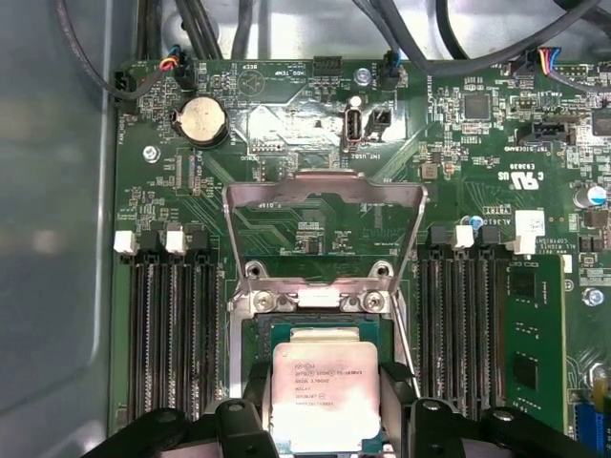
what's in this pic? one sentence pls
A gripper is over a processor on a green server motherboard, with the metal socket frame raised, memory slots on both sides and cables along the top.
In this picture, how far from the camera is the surface at (47,264)? A rough figure will do. Don't use digits.
thirteen centimetres
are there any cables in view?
Yes, along the top.
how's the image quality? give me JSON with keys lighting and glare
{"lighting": "bright", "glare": "some on the shiny metal surfaces"}
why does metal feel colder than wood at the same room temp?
Metal conducts heat away from your skin faster than wood does.
